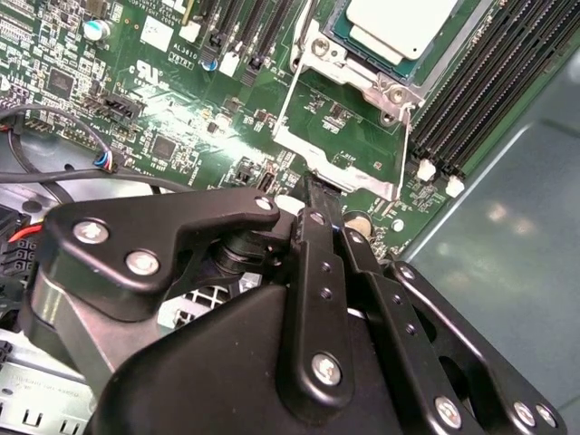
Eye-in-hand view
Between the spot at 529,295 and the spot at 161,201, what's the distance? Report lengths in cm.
approximately 15.1 centimetres

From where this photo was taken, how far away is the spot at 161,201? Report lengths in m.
approximately 0.090 metres

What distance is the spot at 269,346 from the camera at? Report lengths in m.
approximately 0.071 metres

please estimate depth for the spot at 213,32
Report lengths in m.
approximately 0.164 metres

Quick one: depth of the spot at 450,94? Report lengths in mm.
approximately 185 millimetres

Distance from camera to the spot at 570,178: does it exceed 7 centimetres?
yes

